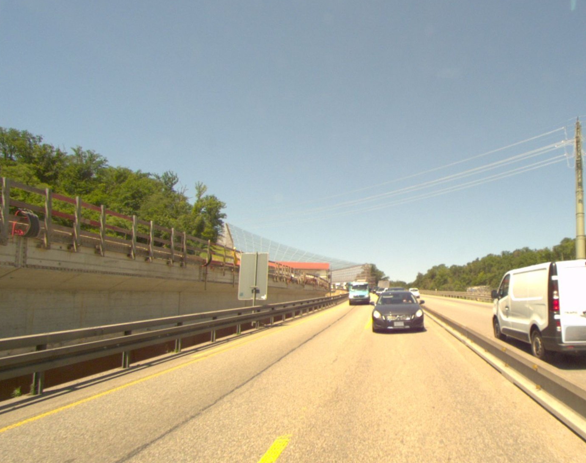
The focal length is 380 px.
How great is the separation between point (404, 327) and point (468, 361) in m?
4.58

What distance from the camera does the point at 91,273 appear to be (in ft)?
48.6

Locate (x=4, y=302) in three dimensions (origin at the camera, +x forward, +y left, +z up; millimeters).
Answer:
(13183, 7701, -2158)

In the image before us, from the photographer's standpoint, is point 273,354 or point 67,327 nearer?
point 273,354

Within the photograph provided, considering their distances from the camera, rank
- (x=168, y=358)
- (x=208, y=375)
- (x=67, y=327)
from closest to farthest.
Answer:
(x=208, y=375) < (x=168, y=358) < (x=67, y=327)

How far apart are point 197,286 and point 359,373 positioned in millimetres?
16247

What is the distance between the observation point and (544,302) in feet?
19.5

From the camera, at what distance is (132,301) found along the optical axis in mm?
18392

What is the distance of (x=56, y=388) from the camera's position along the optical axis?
836 centimetres

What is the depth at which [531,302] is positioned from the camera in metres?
6.51

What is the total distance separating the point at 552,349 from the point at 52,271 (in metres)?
13.6

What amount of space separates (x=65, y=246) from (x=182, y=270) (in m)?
6.69

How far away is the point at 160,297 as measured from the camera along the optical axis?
20427mm

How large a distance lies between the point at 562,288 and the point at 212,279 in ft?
65.4

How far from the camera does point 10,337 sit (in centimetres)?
1323

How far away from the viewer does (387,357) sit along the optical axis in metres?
8.65

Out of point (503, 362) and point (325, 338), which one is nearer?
point (503, 362)

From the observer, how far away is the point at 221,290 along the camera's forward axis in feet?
85.3

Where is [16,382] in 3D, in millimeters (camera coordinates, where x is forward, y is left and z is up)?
(6498, 3772, -2230)

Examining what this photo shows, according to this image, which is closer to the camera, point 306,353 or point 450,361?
point 450,361

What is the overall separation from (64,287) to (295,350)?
820 centimetres

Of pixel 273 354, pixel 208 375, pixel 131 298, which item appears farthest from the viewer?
pixel 131 298

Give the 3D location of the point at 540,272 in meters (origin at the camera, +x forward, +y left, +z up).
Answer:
(6.51, -4.81, -0.73)
